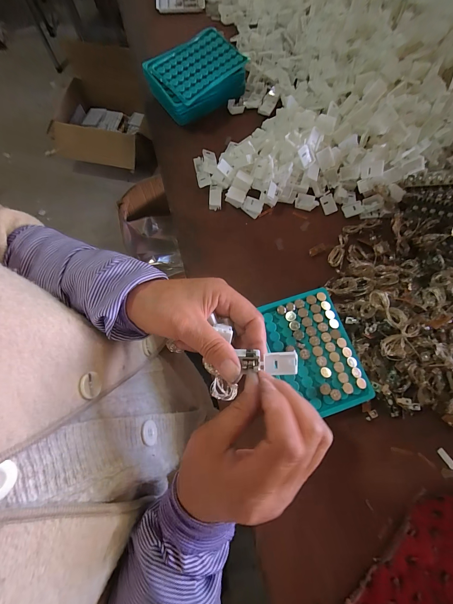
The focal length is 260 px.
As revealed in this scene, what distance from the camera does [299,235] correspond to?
37.6 cm

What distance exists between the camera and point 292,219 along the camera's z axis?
0.387 metres

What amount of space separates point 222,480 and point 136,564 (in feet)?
0.401

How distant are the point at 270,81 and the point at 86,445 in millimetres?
591

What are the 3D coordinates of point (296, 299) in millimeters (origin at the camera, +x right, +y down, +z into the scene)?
(84, -3, 313)

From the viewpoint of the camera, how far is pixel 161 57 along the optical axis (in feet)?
1.318

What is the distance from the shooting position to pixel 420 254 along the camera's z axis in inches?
13.99

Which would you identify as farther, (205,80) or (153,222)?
(153,222)

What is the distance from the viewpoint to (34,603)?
0.149 meters

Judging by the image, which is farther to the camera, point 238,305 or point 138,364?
point 138,364

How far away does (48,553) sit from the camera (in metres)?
0.162

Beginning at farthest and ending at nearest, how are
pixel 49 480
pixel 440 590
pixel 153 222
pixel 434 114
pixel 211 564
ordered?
pixel 153 222, pixel 434 114, pixel 440 590, pixel 211 564, pixel 49 480

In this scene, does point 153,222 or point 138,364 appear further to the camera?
point 153,222

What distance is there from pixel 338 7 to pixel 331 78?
142 mm

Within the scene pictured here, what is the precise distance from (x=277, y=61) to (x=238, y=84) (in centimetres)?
11.1

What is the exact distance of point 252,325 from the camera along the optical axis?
23.1 cm

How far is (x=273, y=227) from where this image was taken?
382 mm

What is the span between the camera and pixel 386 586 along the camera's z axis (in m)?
0.253

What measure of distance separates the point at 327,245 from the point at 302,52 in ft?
1.275

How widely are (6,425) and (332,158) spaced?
0.453m

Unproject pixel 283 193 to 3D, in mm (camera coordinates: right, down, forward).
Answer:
(84, -159, 383)

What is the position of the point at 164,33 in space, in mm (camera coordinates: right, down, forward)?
(-137, -591, 577)

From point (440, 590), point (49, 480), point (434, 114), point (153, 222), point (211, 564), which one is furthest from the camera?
point (153, 222)
